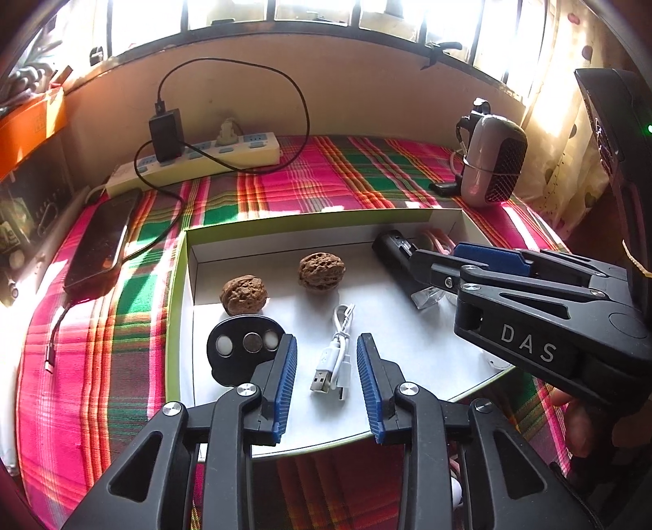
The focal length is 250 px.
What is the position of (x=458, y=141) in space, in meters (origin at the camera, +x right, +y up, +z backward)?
(0.311, 0.295, -0.485)

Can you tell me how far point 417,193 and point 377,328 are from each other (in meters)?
0.209

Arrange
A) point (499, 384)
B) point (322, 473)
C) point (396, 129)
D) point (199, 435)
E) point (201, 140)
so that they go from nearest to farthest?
point (199, 435) → point (322, 473) → point (499, 384) → point (201, 140) → point (396, 129)

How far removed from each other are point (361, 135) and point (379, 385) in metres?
0.463

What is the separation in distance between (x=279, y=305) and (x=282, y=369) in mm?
79

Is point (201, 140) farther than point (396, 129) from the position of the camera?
No

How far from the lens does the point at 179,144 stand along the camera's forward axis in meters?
0.270

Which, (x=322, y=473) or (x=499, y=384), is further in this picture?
(x=499, y=384)

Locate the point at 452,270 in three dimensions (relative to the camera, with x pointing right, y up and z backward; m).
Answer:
(0.062, -0.002, -0.113)

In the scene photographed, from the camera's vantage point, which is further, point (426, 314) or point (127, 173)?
point (127, 173)

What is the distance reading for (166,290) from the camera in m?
0.164

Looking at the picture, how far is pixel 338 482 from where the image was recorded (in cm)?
9.4

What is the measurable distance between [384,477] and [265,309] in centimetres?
12.9

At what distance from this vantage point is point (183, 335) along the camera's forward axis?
0.125 metres

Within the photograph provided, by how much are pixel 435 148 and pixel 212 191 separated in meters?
0.448

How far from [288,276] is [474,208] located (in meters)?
0.271

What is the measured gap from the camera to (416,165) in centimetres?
36.8

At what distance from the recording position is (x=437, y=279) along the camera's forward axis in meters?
0.120

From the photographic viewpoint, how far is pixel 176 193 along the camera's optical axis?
260 mm

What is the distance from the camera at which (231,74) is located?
292mm

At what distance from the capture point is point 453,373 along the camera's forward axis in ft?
0.461

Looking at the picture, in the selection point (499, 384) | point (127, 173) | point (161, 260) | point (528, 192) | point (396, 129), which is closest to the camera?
point (499, 384)

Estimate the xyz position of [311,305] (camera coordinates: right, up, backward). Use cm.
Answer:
(-1.0, -2.7, -16.8)
